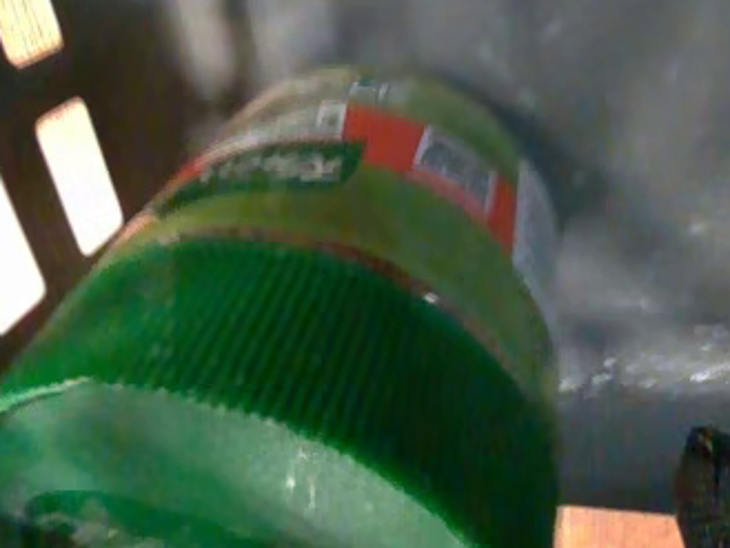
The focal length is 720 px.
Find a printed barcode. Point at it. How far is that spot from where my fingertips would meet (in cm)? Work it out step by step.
Where the fingertips would meet: pixel (318, 472), depth: about 9.5 cm
Printed barcode: pixel (447, 158), depth: about 9.6 cm
Ahead = object depth - fingertip depth = 9.6 - 9.5 = 0.1 cm
Right of the fingertips: about 1.7 cm
Down from the fingertips: about -4.1 cm
Total distance = sqrt(ahead^2 + right^2 + down^2) = sqrt(0.1^2 + 1.7^2 + (-4.1)^2) = 4.4 cm
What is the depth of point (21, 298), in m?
0.113
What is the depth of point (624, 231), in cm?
12.8
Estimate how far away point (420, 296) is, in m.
0.073
